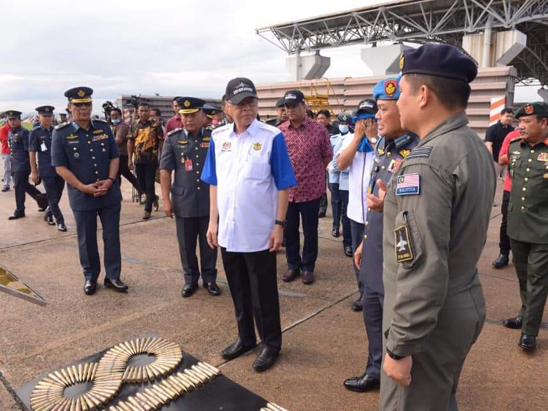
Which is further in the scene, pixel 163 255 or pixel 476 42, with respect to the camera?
pixel 476 42

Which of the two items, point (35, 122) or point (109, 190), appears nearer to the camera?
point (109, 190)

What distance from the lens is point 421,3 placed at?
88.5 ft

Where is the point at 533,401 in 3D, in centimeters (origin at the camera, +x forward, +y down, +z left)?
(252, 119, -157)

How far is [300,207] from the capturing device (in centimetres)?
460

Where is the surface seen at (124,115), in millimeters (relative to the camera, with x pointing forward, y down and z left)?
(12337, -2663, 4414)

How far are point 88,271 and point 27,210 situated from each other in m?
4.80

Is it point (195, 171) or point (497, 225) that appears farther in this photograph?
point (497, 225)

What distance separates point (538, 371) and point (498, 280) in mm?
1724

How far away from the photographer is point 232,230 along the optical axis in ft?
9.20

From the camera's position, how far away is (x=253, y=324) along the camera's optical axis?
10.2ft

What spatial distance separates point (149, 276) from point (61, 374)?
221cm

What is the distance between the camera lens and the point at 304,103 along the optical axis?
4526 millimetres

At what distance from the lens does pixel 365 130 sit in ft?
10.9

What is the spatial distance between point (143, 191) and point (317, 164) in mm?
5599

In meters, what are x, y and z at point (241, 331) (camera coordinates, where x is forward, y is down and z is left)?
(3.09, 0.93, 0.24)

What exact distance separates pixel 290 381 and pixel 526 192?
2.35 metres

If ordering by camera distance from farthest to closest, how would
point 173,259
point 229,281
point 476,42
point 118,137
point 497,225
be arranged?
point 476,42 → point 118,137 → point 497,225 → point 173,259 → point 229,281

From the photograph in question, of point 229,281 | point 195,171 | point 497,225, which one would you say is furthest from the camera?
point 497,225

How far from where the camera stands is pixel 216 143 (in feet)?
9.61

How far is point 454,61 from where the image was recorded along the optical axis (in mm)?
1377

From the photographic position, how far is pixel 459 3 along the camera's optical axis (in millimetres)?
26904

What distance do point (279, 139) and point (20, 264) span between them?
3980 mm
